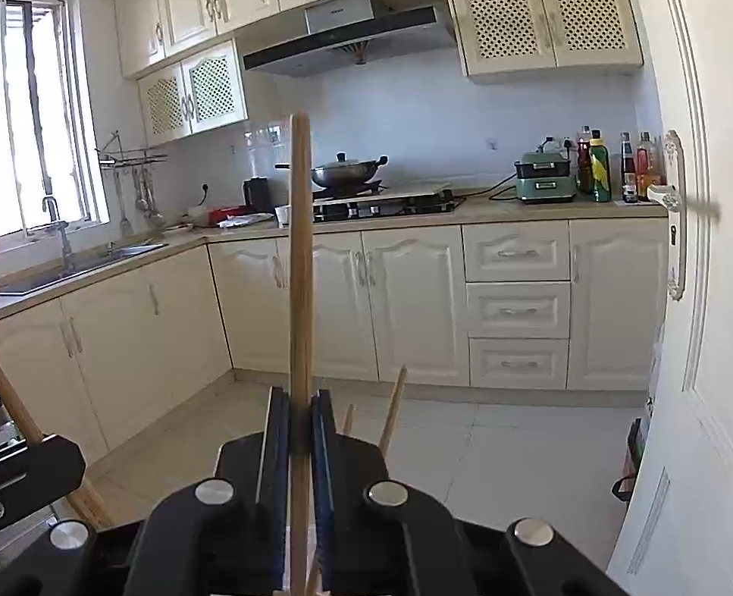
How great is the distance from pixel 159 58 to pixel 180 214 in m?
0.962

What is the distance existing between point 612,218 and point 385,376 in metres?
1.130

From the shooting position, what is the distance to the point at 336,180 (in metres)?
2.037

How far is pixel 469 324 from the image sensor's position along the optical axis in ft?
5.868

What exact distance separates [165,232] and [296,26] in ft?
4.399

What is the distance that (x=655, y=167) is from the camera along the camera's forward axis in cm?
145.3

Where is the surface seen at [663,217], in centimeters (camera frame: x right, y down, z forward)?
(104.9, -26.5, 138.1)

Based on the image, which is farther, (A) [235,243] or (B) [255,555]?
(A) [235,243]

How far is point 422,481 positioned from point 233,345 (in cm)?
124.4

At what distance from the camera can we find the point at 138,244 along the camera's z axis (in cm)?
224.6

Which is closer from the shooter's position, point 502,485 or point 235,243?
point 502,485

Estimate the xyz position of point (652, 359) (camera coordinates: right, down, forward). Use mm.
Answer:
(1096, 233, 1533)

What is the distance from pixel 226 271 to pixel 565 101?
5.780 feet

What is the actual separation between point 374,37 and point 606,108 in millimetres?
1062

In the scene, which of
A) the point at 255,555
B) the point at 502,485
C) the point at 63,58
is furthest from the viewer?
the point at 63,58

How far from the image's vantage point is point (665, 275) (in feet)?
4.691

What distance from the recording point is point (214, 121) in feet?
7.283

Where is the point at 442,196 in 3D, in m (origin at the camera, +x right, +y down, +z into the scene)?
(0.318, -0.414, 1.887)

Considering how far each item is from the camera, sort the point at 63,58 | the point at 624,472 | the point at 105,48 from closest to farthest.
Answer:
the point at 624,472, the point at 63,58, the point at 105,48

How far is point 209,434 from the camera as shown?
1.844 meters

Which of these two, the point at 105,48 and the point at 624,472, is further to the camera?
the point at 105,48

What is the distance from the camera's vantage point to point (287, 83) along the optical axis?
90.35 inches

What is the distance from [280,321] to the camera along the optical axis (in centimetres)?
211.4
